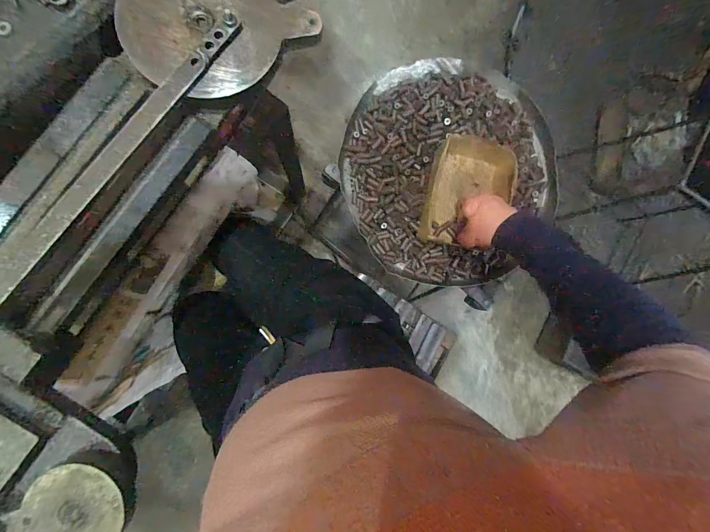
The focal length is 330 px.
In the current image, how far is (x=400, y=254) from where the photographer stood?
56.8 cm

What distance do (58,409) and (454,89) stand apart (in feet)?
2.274

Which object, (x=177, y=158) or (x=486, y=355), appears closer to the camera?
(x=177, y=158)

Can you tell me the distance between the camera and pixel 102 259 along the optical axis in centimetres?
41.3

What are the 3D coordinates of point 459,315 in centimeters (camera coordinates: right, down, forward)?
(38.4, 18.4, 121.0)

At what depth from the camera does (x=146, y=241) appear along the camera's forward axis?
47.0 centimetres

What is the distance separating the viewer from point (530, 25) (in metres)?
0.546

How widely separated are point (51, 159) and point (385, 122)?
44.4 cm

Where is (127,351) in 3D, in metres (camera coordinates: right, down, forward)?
(-0.364, 0.137, 0.527)

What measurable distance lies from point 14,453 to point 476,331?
1.225m

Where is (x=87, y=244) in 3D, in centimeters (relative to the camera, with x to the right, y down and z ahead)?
(-31.9, -2.6, 39.1)

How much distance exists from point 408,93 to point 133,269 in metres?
0.499

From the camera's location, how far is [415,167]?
563 millimetres

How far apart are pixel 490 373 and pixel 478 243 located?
0.977 meters

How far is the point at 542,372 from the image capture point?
1264 mm

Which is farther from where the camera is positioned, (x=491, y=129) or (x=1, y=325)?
(x=491, y=129)

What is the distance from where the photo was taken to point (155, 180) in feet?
1.477

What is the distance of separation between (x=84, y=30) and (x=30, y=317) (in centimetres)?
32.9

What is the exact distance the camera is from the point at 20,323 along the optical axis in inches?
13.80

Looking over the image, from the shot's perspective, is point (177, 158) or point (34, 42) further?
point (177, 158)

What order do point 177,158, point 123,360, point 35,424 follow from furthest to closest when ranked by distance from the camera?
point 123,360 > point 177,158 > point 35,424

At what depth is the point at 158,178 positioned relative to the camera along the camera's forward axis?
45.2 cm

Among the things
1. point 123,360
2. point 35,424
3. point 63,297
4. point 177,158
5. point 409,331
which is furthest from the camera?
point 409,331
